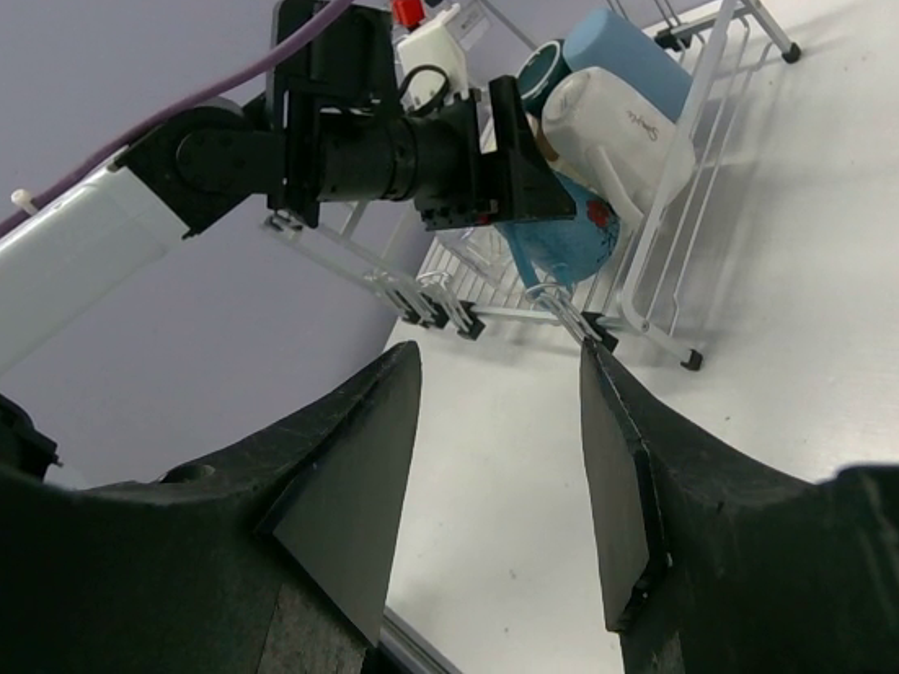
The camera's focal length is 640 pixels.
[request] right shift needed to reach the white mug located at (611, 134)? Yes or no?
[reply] Yes.
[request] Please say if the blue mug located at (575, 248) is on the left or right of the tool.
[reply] That's right.
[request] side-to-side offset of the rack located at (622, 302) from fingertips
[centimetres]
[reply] Something like 7.3 cm right.
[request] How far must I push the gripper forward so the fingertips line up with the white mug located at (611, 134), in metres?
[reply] Something like 0.307 m.
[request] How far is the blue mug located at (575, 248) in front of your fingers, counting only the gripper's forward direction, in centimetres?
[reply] 27.5 cm forward.
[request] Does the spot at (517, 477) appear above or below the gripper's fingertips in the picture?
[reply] The spot at (517, 477) appears below the gripper's fingertips in the picture.
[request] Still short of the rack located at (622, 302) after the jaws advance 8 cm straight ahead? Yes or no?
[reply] Yes.
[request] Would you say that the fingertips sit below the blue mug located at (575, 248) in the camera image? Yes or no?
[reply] Yes.
